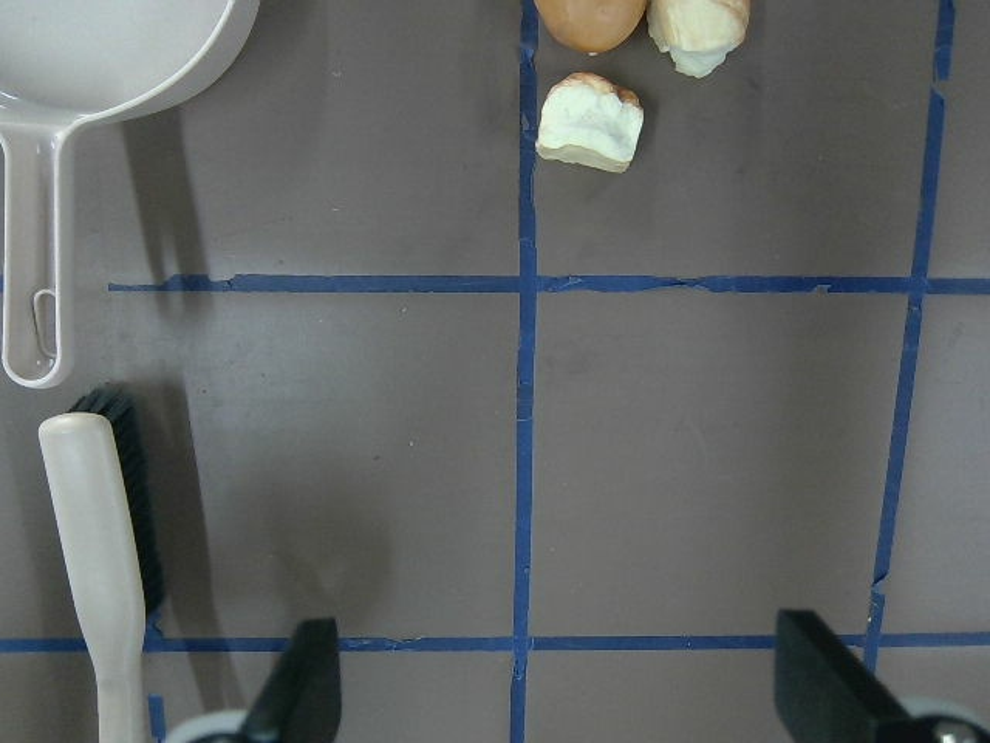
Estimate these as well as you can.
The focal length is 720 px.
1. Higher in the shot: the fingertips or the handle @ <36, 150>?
the handle @ <36, 150>
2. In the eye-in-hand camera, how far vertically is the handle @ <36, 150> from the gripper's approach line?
up: 14.4 centimeters
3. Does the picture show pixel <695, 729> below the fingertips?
yes
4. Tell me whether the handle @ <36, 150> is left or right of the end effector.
left
